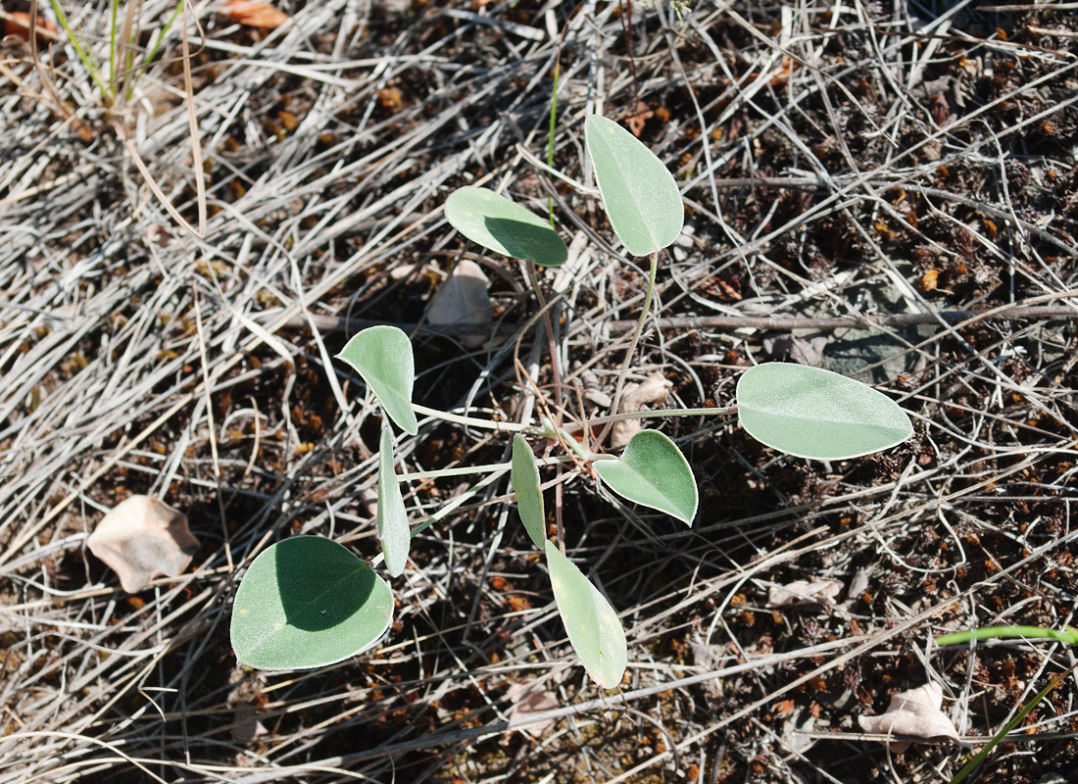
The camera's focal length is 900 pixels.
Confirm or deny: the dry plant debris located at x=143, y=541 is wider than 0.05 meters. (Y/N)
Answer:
N
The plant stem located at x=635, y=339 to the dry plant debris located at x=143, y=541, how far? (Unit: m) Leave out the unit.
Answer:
0.131
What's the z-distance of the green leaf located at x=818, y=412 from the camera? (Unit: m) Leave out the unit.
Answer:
0.178
